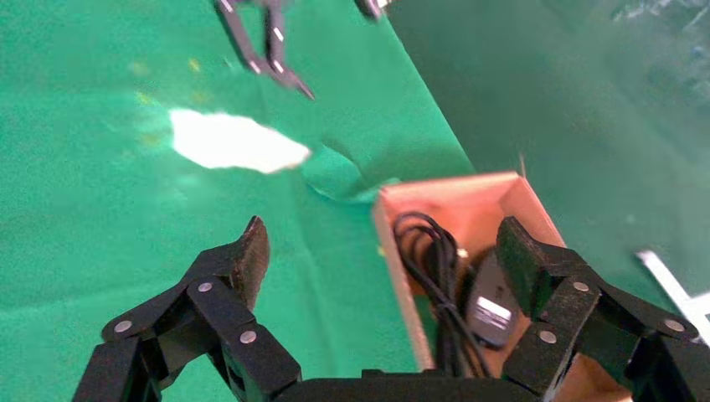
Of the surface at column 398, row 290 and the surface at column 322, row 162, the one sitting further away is the surface at column 322, row 162.
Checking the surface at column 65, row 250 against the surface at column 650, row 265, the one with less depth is the surface at column 65, row 250.
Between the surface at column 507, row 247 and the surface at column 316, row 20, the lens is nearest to the surface at column 507, row 247.
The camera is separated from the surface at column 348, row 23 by 65 centimetres.
